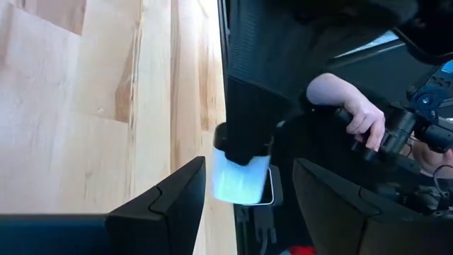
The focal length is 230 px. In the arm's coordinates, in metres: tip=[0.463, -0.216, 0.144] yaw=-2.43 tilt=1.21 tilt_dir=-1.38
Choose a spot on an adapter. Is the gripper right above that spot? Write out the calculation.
Adapter: at (241, 180)
Going straight down, the gripper lands at: (233, 173)
Gap right in the picture: about 0.002 m
Gap up in the picture: about -0.003 m
Picture right, in the arm's axes = (cos(yaw), sin(yaw)) = (cos(-2.43), sin(-2.43)) = (-0.757, -0.653)
Picture up, in the arm's axes = (-sin(yaw), cos(yaw)) = (0.653, -0.757)
Move = gap right * picture right + gap up * picture up = 0.002 * (-0.757, -0.653) + (-0.003) * (0.653, -0.757) = (-0.003, 0.001) m
Goal = tip + move = (0.463, -0.216) + (-0.003, 0.001) = (0.460, -0.215) m
Distance to move = sqrt((-0.003)^2 + 0.001^2) = 0.003 m
Lined up (within 0.02 m)? 0.003 < 0.02, so yes
